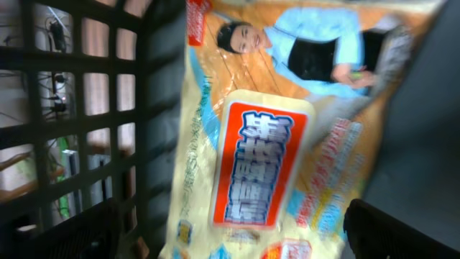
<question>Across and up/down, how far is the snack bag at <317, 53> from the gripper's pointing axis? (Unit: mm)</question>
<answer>Move 44 millimeters right and 55 millimeters up.</answer>
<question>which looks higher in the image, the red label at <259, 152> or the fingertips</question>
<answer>The red label at <259, 152> is higher in the image.</answer>
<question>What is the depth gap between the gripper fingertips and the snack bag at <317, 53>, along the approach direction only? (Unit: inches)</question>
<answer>Around 2.0 inches to go.</answer>
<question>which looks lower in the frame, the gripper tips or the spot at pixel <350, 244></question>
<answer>In the frame, the spot at pixel <350, 244> appears lower than the gripper tips.</answer>
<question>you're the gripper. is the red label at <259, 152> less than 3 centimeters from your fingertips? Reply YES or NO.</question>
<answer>NO</answer>
